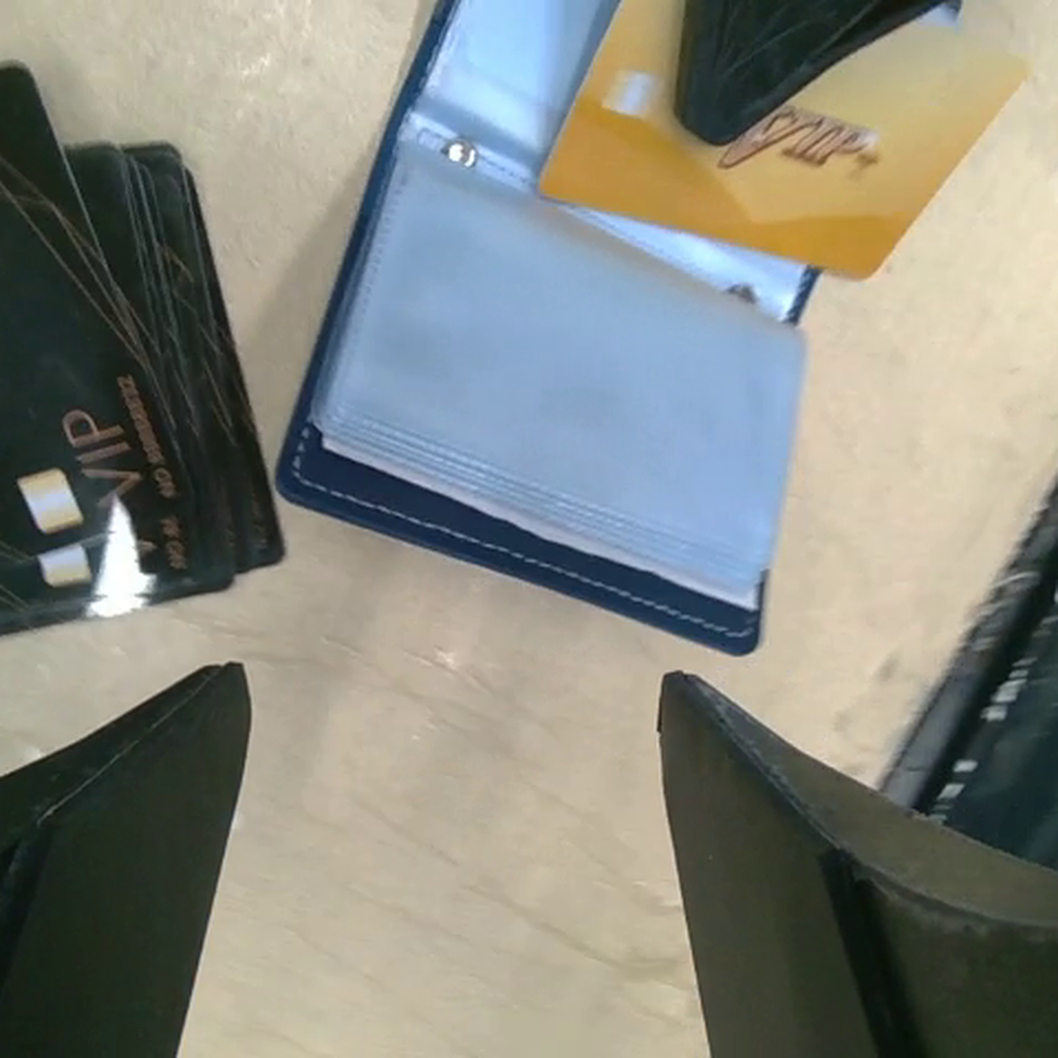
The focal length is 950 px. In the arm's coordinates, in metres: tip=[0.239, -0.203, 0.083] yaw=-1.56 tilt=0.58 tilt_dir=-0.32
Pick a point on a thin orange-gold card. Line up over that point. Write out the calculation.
Thin orange-gold card: pixel (814, 192)
Where the gripper would land: (397, 552)
Gap right in the picture: about 0.087 m
Gap up in the picture: about 0.079 m
Picture right, in the arm's axes = (cos(yaw), sin(yaw)) = (cos(-1.56), sin(-1.56)) = (0.011, -1.000)
Picture up, in the arm's axes = (-sin(yaw), cos(yaw)) = (1.000, 0.011)
Move = gap right * picture right + gap up * picture up = 0.087 * (0.011, -1.000) + 0.079 * (1.000, 0.011) = (0.080, -0.086) m
New position = tip + move = (0.239, -0.203) + (0.080, -0.086) = (0.319, -0.289) m
Distance to move = sqrt(0.080^2 + (-0.086)^2) = 0.117 m
Lined up before the move (within 0.02 m)? 0.117 >= 0.02, so no
